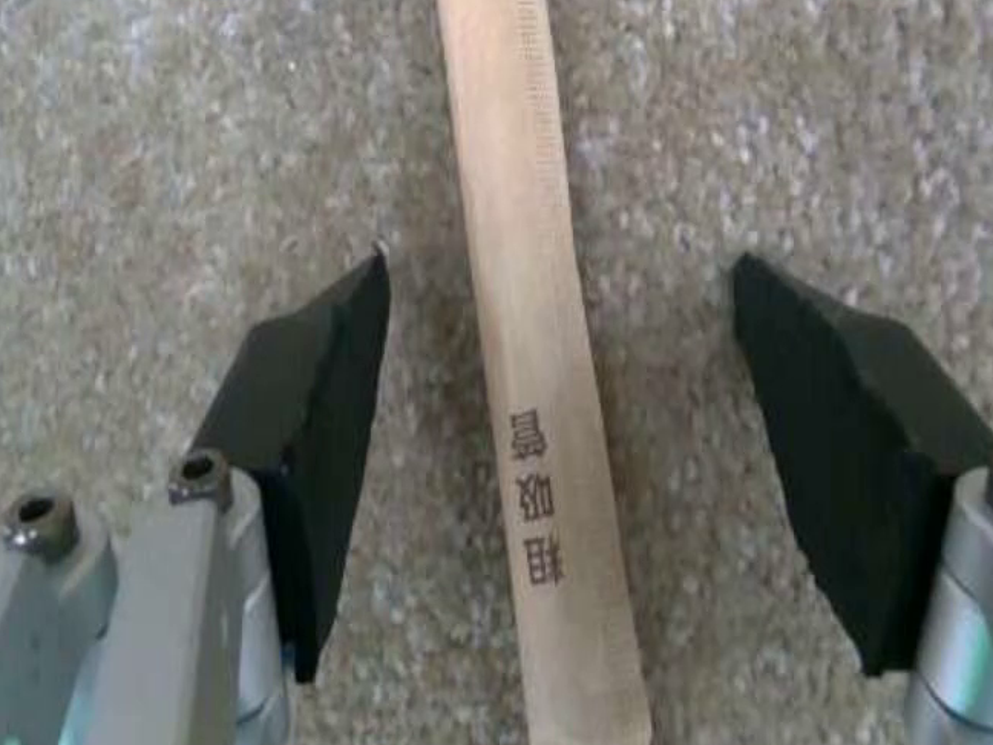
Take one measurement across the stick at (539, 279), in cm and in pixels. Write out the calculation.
Real size ≈ 1.8 cm
Edges: (473, 288), (580, 275)
Size in pixels = √((580 - 473)² + (288 - 275)²) = 108 px
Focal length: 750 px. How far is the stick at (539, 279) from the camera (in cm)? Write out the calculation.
Depth = focal length · real size / size in pixels = 750 · 1.8 / 108 = 12.5 cm
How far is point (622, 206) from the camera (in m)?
0.13
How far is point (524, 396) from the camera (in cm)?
12.4
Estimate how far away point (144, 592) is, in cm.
6.8
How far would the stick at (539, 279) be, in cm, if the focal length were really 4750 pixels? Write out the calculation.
Depth = focal length · real size / size in pixels = 4750 · 1.8 / 108 = 79.2 cm
